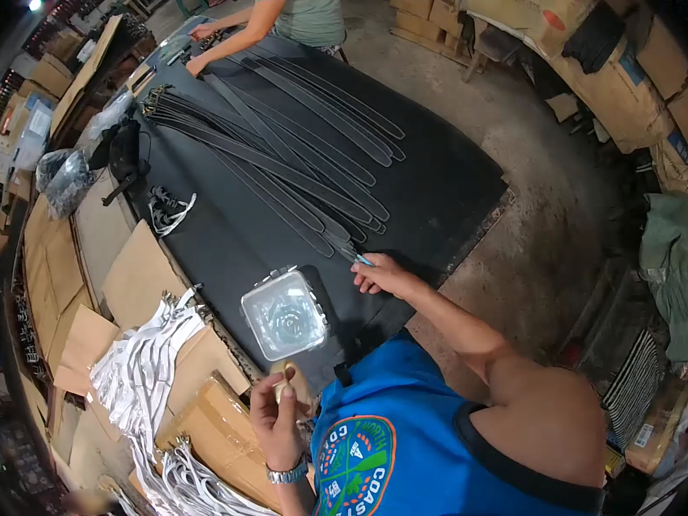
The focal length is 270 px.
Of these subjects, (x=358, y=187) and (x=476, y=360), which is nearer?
(x=476, y=360)

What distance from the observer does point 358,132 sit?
60.0 centimetres

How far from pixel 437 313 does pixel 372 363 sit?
0.502 ft

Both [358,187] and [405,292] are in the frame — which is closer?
[405,292]

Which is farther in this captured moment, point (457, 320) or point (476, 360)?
point (457, 320)

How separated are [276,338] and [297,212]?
286mm

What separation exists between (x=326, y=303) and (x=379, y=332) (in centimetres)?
13.6

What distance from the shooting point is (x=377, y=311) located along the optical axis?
566 millimetres

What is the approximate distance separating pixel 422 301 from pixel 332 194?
12.10 inches

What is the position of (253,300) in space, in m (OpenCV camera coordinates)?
(-0.206, 0.095, 0.569)

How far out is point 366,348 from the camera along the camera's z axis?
567mm

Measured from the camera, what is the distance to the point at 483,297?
126.3 cm

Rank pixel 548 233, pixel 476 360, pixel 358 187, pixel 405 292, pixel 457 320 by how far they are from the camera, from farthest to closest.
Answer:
pixel 548 233, pixel 358 187, pixel 405 292, pixel 457 320, pixel 476 360

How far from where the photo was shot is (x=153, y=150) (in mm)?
703

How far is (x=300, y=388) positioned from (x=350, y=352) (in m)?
0.203

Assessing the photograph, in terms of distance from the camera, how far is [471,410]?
0.712 ft

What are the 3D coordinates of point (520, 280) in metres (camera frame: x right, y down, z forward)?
(0.984, 0.116, 1.233)

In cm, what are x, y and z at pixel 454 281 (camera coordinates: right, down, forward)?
(58.0, 11.9, 130.5)

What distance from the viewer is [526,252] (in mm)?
1259

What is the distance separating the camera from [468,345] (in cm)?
38.1

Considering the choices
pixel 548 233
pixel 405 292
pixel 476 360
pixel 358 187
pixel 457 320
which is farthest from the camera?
pixel 548 233

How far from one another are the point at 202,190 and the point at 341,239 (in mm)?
427

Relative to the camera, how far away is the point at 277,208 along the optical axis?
599mm
